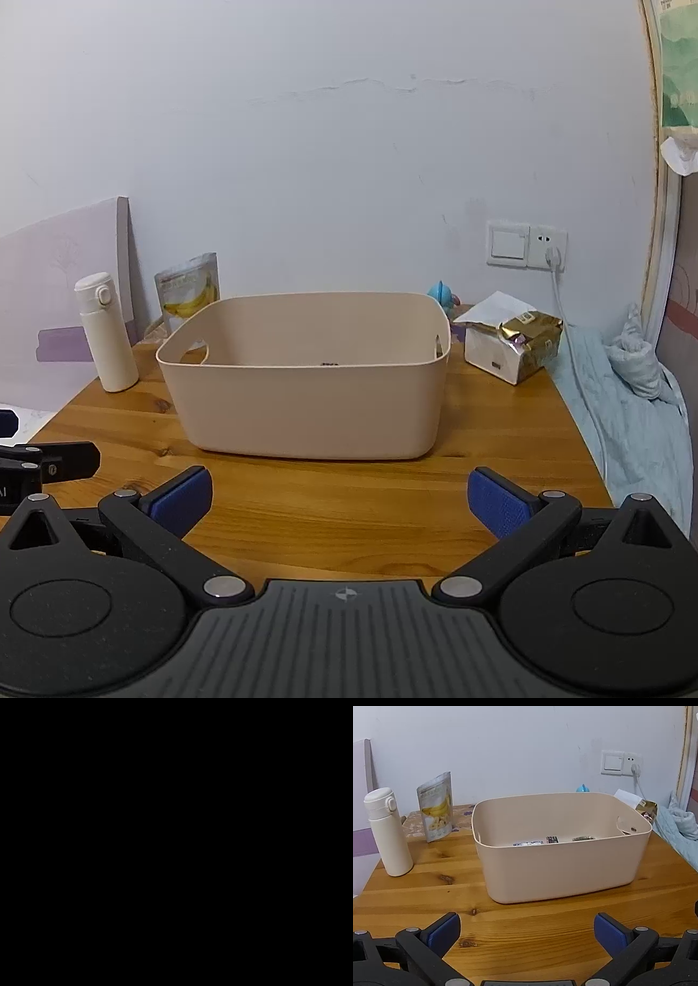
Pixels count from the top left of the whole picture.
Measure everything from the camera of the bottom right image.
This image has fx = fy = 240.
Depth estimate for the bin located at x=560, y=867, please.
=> 0.338 meters.
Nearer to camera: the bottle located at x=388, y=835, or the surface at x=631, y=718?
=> The bottle located at x=388, y=835.
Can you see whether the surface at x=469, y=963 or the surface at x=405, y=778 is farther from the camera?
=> The surface at x=405, y=778.
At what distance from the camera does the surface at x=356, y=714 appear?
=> 0.551 meters.
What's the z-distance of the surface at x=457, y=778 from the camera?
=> 0.745 meters.
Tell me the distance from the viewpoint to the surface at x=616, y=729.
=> 0.728 meters.
